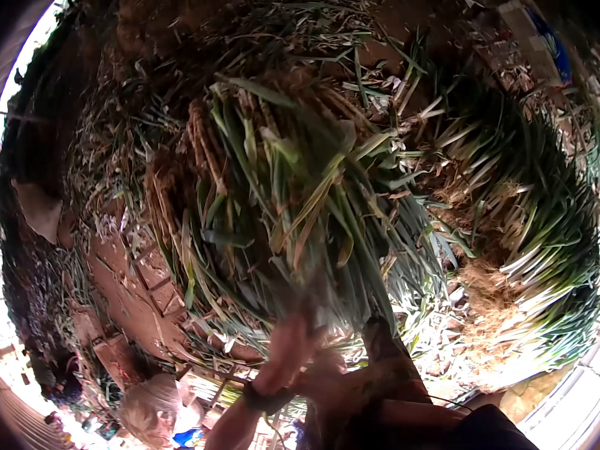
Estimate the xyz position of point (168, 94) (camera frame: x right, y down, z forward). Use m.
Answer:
(-0.853, -0.844, 1.136)

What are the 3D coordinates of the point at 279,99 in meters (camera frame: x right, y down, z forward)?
(-0.070, -0.413, 0.681)

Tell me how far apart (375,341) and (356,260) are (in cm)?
27.4

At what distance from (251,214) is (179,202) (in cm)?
36.1

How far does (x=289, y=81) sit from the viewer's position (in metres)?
0.73

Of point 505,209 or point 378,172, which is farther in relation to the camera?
point 505,209

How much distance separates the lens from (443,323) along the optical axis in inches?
43.23

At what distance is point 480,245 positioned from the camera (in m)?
0.86

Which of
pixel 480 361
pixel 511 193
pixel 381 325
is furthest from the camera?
pixel 480 361

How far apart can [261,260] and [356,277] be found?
303mm

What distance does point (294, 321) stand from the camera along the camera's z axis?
15.74 inches

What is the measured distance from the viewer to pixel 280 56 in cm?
109.3

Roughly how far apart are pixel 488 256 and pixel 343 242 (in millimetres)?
810

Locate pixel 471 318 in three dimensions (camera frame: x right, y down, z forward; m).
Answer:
(1.054, 0.575, 1.040)

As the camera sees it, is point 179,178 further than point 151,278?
No

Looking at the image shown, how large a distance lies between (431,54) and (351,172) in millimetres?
1216

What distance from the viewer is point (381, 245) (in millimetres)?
665

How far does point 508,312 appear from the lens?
711mm

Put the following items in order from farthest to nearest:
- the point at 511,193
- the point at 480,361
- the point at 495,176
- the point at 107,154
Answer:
1. the point at 107,154
2. the point at 480,361
3. the point at 495,176
4. the point at 511,193

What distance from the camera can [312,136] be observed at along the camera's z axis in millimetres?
671

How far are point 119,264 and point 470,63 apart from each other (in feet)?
9.79

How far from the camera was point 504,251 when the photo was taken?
2.507ft

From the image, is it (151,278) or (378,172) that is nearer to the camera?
(378,172)
